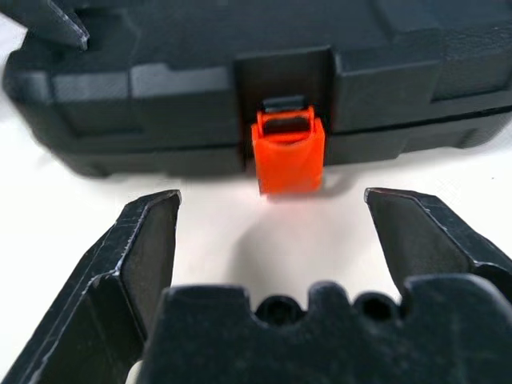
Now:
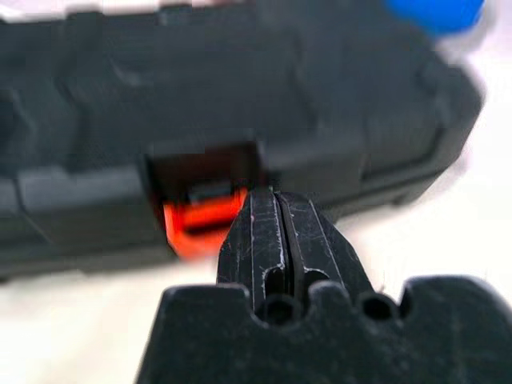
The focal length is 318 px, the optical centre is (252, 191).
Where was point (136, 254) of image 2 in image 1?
[215, 155]
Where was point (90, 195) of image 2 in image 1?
[187, 89]
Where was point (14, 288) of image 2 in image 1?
[111, 182]
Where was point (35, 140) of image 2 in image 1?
[143, 45]
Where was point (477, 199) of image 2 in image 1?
out of view
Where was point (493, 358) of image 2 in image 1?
on the gripper
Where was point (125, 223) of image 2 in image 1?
[210, 121]
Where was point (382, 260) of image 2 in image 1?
[442, 189]
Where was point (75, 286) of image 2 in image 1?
[159, 184]
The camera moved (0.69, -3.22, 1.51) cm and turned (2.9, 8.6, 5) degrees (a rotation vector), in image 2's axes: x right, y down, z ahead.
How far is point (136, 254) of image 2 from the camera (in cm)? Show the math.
Match in image 1: (215, 155)
Lens distortion: small
Without the rotation = (215, 155) rotated by (-2.9, -8.6, -5) degrees = (163, 176)
Shift in y = 176 - 254 = -78 px
Pixels from centre = 176 - 191 = -15 px
Depth = (focal length × move down - pixels from centre × move ahead) / shift = (318 × (-3.22) - (-15) × 1.51) / (-78) = (-1023.96 - (-22.65)) / (-78) = -1001.31 / (-78) = 12.8 cm
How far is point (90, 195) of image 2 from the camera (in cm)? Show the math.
Match in image 1: (187, 89)
Lens distortion: small
Without the rotation = (187, 89) rotated by (-2.9, -8.6, -5) degrees = (128, 111)
Shift in y = 111 - 195 = -84 px
Pixels from centre = 111 - 191 = -80 px
Depth = (focal length × move down - pixels from centre × move ahead) / shift = (318 × (-3.22) - (-80) × 1.51) / (-84) = (-1023.96 - (-120.8)) / (-84) = -903.16 / (-84) = 10.8 cm
